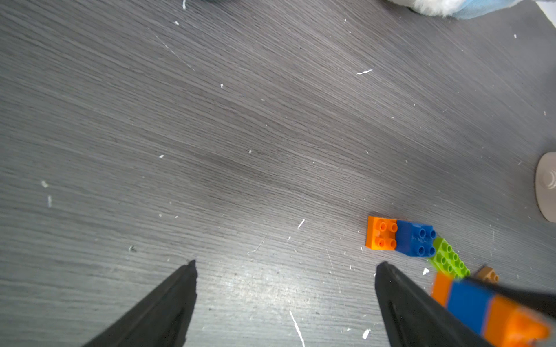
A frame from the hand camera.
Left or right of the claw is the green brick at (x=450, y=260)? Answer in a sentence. The green brick at (x=450, y=260) is positioned to the gripper's right.
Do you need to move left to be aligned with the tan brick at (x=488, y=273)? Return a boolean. false
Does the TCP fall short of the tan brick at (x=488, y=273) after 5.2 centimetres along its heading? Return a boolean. true
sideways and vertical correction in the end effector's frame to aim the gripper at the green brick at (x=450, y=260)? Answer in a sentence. Aligning the claw with the green brick at (x=450, y=260) in the gripper frame takes 21.3 centimetres to the right and 12.0 centimetres down.
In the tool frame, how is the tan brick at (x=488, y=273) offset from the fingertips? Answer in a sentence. In the end effector's own frame, reaching the tan brick at (x=488, y=273) takes a move of 29.5 centimetres to the right, 16.2 centimetres down and 11.9 centimetres forward.
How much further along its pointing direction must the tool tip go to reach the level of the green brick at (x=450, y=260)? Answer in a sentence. The gripper's remaining advance to be level with the green brick at (x=450, y=260) is 10.6 centimetres.
